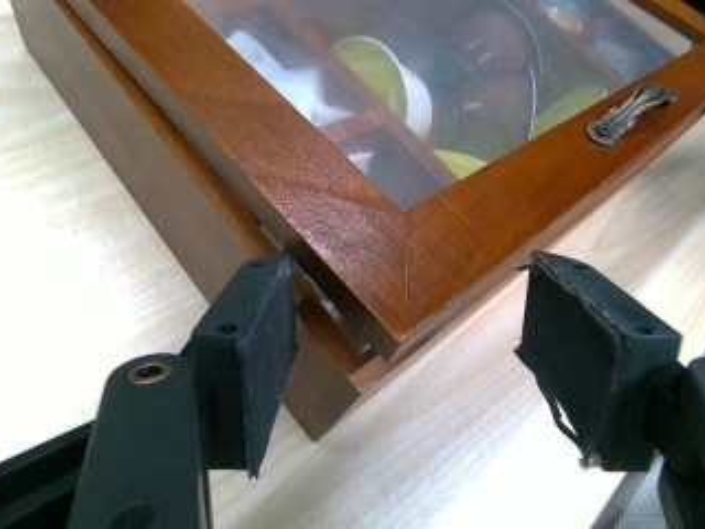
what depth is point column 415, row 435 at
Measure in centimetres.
15.5 centimetres
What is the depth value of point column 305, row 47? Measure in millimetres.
167 millimetres
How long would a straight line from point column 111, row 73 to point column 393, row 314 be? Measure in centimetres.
11.1 centimetres
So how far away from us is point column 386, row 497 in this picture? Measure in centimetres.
14.2 centimetres
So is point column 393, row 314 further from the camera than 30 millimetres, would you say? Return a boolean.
true
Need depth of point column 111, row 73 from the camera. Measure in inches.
5.4 inches
